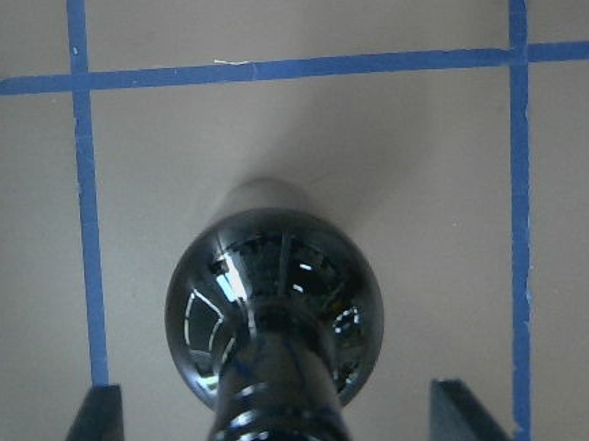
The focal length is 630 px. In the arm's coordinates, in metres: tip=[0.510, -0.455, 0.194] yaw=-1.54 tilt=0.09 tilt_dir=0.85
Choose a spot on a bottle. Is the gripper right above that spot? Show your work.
Bottle: pixel (276, 319)
Where the gripper would land: (274, 406)
Error right in the picture ≈ 0.002 m
Error up in the picture ≈ 0.018 m
Picture right, in the arm's axes = (cos(yaw), sin(yaw)) = (cos(-1.54), sin(-1.54)) = (0.031, -1.000)
Picture up, in the arm's axes = (-sin(yaw), cos(yaw)) = (1.000, 0.031)
Move = error right × picture right + error up × picture up = 0.002 × (0.031, -1.000) + 0.018 × (1.000, 0.031) = (0.018, -0.001) m
Goal = tip + move = (0.510, -0.455) + (0.018, -0.001) = (0.528, -0.456) m
Length of the move = √(0.018² + (-0.001)²) = 0.018 m
Lined up (within 0.02 m)? 0.018 < 0.02, so yes
